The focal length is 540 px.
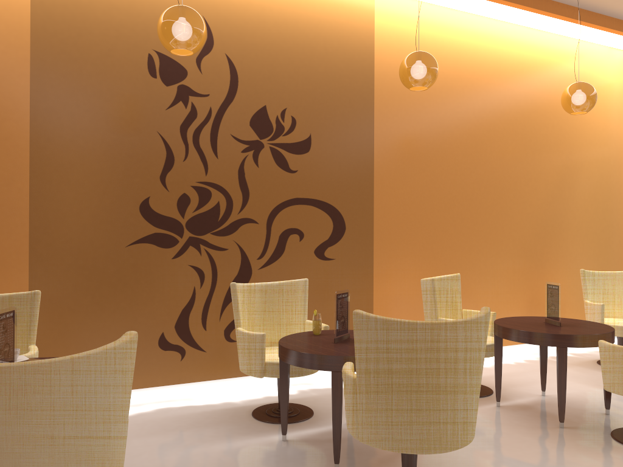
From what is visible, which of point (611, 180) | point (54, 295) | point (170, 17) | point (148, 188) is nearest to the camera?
point (170, 17)

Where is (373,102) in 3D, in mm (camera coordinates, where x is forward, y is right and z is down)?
(5477, 633, -1331)

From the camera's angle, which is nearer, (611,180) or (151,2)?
(151,2)

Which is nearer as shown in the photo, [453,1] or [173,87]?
[173,87]

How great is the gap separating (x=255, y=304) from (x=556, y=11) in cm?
470

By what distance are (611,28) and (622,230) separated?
2588 mm

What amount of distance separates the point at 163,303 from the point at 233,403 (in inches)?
39.8

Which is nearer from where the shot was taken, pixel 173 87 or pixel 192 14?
pixel 192 14

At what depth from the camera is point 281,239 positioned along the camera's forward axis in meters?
5.03

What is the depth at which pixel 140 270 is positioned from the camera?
4466 millimetres

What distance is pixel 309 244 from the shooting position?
16.9 ft

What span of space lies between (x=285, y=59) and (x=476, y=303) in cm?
336

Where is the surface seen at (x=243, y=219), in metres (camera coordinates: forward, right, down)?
(4.86, -0.62, -0.13)

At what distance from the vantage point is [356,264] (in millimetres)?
5386

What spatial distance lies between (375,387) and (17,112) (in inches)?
132

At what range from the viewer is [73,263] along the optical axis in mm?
4246

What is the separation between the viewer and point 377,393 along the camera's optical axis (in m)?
2.57

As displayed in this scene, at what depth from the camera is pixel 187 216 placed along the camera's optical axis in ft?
15.2

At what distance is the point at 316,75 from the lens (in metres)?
5.19

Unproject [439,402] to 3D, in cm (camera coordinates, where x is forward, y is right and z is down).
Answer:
(252, 60, 79)

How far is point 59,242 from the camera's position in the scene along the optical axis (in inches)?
165

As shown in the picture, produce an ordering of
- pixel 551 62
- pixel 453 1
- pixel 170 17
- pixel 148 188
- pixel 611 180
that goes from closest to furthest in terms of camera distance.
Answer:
pixel 170 17 < pixel 148 188 < pixel 453 1 < pixel 551 62 < pixel 611 180

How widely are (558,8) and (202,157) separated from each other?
4.35 m
